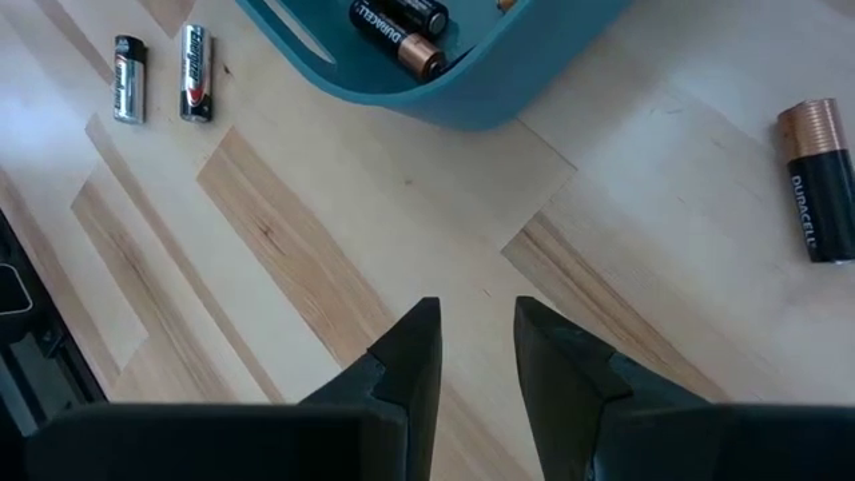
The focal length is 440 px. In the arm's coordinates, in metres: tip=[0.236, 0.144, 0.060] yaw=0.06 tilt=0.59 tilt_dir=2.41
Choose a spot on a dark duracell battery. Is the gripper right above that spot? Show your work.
Dark duracell battery: at (808, 122)
Spot straight below the gripper: (530, 299)
Gap right in the image ~ 0.086 m
Gap up in the image ~ 0.056 m
Image right, in the arm's axes = (cos(yaw), sin(yaw)) = (cos(0.06), sin(0.06)) = (0.998, 0.060)
Image up, in the arm's axes = (-sin(yaw), cos(yaw)) = (-0.060, 0.998)
Move = gap right * image right + gap up * image up = 0.086 * (0.998, 0.060) + 0.056 * (-0.060, 0.998) = (0.082, 0.061) m
Goal = tip + move = (0.236, 0.144) + (0.082, 0.061) = (0.318, 0.205) m
Length of the move = sqrt(0.082**2 + 0.061**2) = 0.102 m
Lined up (within 0.02 m)? 0.102 >= 0.02, so no
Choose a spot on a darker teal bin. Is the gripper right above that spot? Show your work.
Darker teal bin: at (502, 67)
Spot straight below the gripper: (530, 299)
Gap right in the image ~ 0.006 m (measured in the arm's xy plane; from this camera angle, the point appears left of the landing spot)
Gap up in the image ~ 0.066 m
Image right, in the arm's axes = (cos(yaw), sin(yaw)) = (cos(0.06), sin(0.06)) = (0.998, 0.060)
Image up, in the arm's axes = (-sin(yaw), cos(yaw)) = (-0.060, 0.998)
Move = gap right * image right + gap up * image up = 0.006 * (0.998, 0.060) + 0.066 * (-0.060, 0.998) = (0.002, 0.066) m
Goal = tip + move = (0.236, 0.144) + (0.002, 0.066) = (0.238, 0.210) m
Length of the move = sqrt(0.002**2 + 0.066**2) = 0.066 m
Lined up (within 0.02 m)? 0.066 >= 0.02, so no
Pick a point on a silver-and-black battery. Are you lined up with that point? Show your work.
Silver-and-black battery: at (128, 82)
Spot straight below the gripper: (530, 299)
Gap right in the image ~ -0.226 m
Gap up in the image ~ 0.119 m
Image right, in the arm's axes = (cos(yaw), sin(yaw)) = (cos(0.06), sin(0.06)) = (0.998, 0.060)
Image up, in the arm's axes = (-sin(yaw), cos(yaw)) = (-0.060, 0.998)
Move = gap right * image right + gap up * image up = -0.226 * (0.998, 0.060) + 0.119 * (-0.060, 0.998) = (-0.233, 0.105) m
Goal = tip + move = (0.236, 0.144) + (-0.233, 0.105) = (0.003, 0.249) m
Length of the move = sqrt((-0.233)**2 + 0.105**2) = 0.256 m
Lined up (within 0.02 m)? 0.256 >= 0.02, so no
